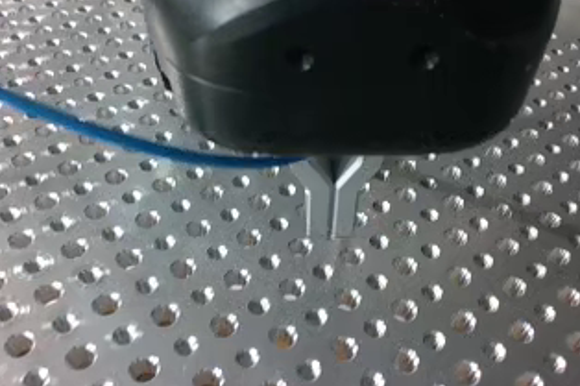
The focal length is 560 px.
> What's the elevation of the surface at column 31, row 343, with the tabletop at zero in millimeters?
It's 0 mm up.
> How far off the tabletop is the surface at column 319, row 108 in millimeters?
It's 115 mm up.
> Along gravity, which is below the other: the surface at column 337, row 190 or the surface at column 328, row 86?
The surface at column 337, row 190 is lower.
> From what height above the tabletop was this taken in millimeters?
The camera is at 165 mm.
